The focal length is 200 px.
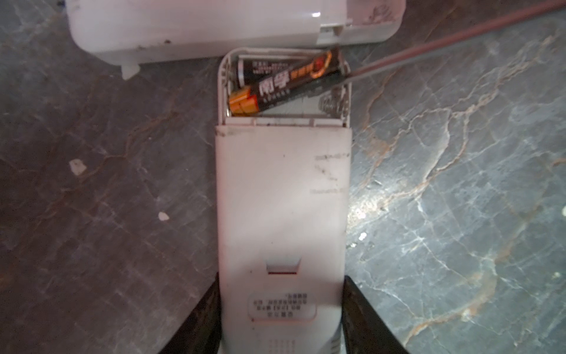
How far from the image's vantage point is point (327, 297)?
8.0 cm

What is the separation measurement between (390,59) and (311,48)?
36mm

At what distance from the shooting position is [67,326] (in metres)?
0.099

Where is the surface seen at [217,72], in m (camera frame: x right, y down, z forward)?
(-0.028, -0.043, 0.088)

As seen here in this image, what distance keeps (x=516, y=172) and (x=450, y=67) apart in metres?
0.057

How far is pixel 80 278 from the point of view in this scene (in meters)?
0.097

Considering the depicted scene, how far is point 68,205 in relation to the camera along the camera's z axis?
0.305 feet

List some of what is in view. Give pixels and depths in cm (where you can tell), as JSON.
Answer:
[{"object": "white plastic remote control", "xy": [281, 199]}, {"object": "orange-ended battery", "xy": [291, 83], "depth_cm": 7.2}]

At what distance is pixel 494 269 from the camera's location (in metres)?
0.100

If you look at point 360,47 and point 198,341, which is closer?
point 198,341

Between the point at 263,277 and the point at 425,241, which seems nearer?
the point at 263,277

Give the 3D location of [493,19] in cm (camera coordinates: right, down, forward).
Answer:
(9.5, -6.5, 8.8)

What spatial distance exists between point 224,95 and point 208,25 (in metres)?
0.023

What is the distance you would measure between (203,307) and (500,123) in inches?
5.94

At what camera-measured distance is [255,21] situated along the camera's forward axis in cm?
7.2

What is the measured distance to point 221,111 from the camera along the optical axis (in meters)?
0.081

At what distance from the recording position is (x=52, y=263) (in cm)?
9.6

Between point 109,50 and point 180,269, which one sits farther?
point 180,269
